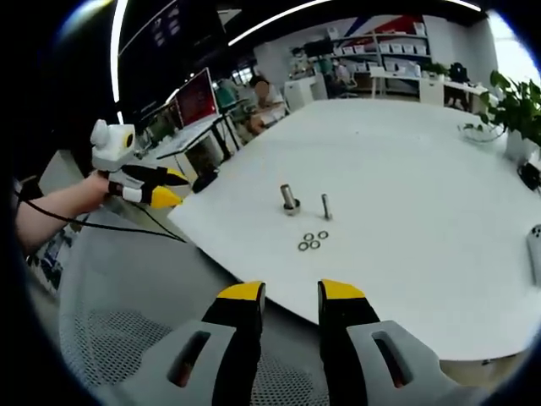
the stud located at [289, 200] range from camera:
0.355 m.
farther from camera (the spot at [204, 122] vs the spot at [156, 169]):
The spot at [204, 122].
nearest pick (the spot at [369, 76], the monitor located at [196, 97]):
The monitor located at [196, 97].
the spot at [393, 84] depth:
3.275 m.
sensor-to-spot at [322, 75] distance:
3.212 m.
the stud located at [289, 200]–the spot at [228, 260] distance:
0.174 m.
